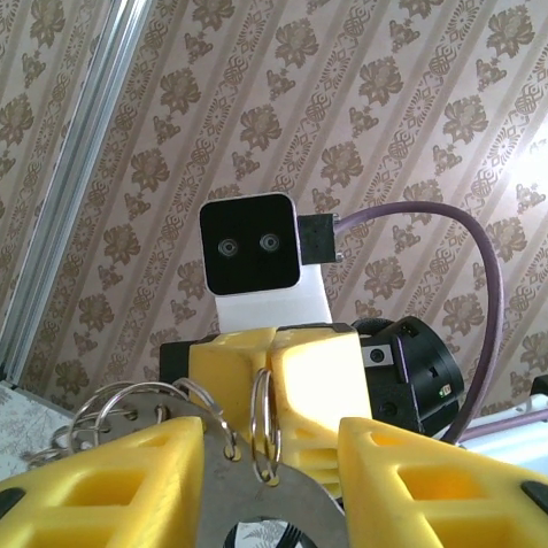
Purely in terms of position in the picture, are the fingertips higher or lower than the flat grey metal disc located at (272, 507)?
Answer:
higher
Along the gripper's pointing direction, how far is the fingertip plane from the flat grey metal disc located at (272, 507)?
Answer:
0.5 inches
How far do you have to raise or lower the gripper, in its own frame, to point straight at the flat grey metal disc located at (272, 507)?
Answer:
down by 1.5 inches
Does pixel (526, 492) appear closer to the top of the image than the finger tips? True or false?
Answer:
false
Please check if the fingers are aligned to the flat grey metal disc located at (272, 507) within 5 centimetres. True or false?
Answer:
true
